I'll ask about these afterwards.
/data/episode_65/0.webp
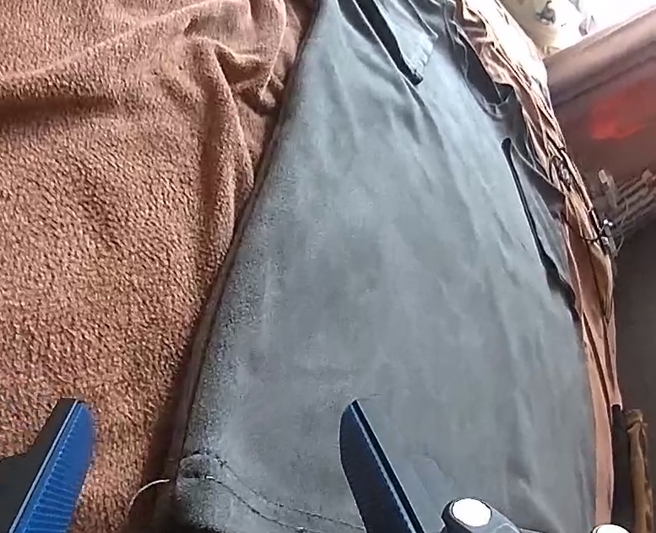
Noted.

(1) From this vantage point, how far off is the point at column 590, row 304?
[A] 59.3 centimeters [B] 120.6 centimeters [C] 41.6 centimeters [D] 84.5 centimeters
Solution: D
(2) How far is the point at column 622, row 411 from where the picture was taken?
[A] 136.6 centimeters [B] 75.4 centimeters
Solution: B
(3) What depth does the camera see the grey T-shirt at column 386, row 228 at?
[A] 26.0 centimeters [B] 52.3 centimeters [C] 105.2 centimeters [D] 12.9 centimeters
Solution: A
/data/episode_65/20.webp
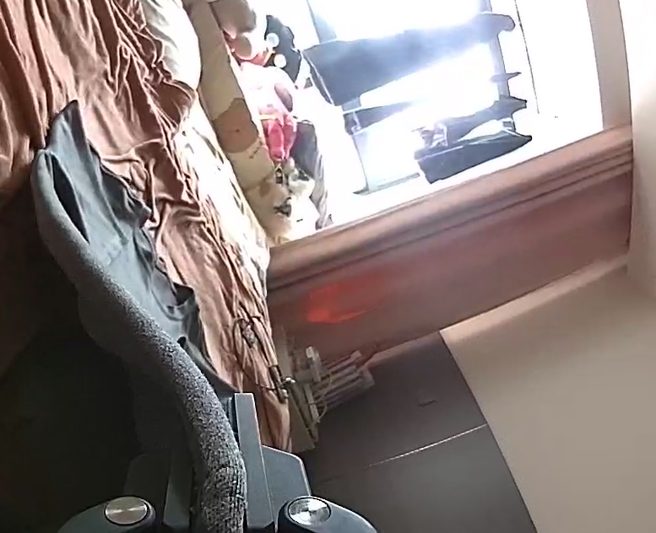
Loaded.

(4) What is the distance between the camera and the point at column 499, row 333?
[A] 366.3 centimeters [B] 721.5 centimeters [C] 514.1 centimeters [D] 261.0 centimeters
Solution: D
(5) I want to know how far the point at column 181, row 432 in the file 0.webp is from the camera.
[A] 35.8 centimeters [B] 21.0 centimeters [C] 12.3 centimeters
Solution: C
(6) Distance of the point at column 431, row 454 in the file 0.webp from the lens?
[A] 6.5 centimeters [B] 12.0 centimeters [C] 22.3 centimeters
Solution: C
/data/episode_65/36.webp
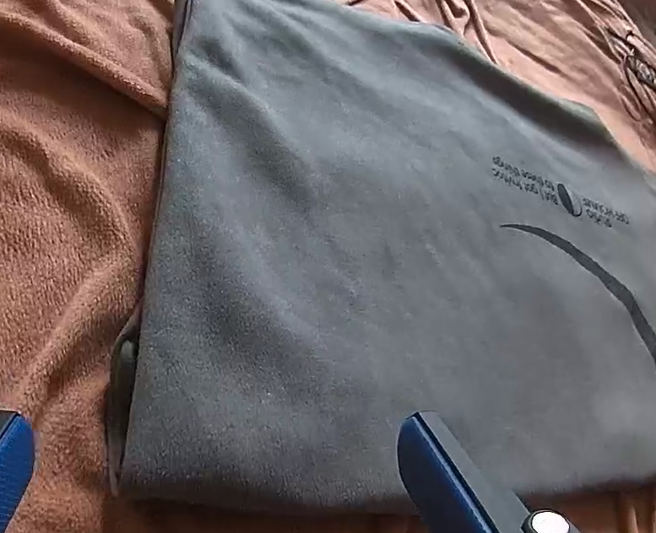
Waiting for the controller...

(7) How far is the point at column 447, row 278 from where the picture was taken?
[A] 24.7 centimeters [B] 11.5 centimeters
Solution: A
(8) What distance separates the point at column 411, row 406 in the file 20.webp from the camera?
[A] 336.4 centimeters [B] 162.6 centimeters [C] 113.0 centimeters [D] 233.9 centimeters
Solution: D
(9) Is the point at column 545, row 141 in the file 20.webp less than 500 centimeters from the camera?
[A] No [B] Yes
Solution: B
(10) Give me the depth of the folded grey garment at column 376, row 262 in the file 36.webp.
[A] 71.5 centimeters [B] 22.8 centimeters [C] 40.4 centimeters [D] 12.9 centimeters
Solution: B
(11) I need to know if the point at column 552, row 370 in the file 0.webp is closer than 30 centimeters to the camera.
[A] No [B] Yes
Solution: A
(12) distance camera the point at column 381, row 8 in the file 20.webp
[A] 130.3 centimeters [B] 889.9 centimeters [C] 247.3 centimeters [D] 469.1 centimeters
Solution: C
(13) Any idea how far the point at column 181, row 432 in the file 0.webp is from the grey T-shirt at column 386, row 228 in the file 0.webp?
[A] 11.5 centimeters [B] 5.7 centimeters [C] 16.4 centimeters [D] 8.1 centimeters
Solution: C
